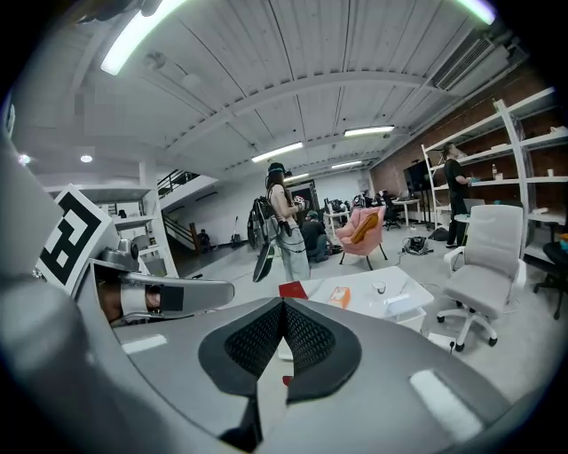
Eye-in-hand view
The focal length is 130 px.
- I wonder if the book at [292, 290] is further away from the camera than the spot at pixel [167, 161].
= No
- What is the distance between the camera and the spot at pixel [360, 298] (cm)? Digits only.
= 70.8
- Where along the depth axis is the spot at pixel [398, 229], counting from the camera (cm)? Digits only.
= 312.0
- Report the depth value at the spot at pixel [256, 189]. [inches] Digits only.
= 185.0
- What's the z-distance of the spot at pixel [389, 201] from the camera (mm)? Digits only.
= 3557
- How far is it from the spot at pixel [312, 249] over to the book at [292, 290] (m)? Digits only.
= 1.505
